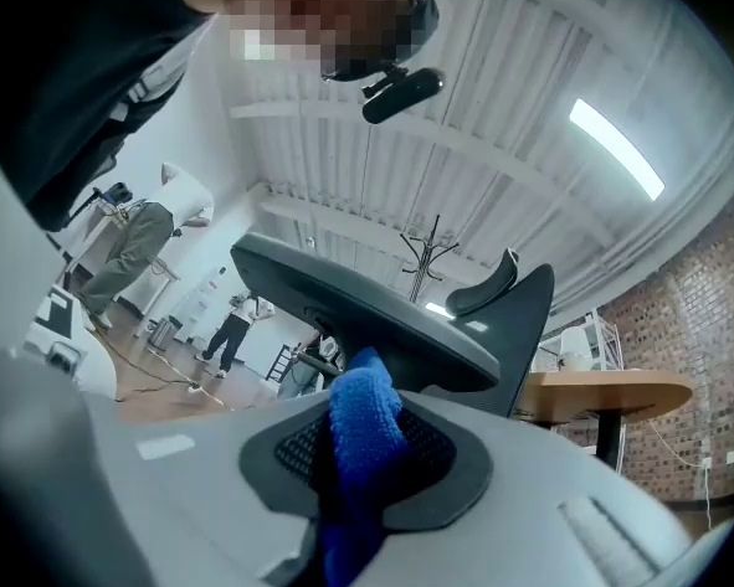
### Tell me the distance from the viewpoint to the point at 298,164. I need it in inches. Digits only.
99.0

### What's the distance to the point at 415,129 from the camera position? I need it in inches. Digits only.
57.8

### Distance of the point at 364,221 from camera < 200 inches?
yes

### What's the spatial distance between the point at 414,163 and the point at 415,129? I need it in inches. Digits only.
20.7

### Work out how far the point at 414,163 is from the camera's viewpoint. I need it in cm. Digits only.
198.3

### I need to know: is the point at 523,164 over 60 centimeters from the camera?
yes

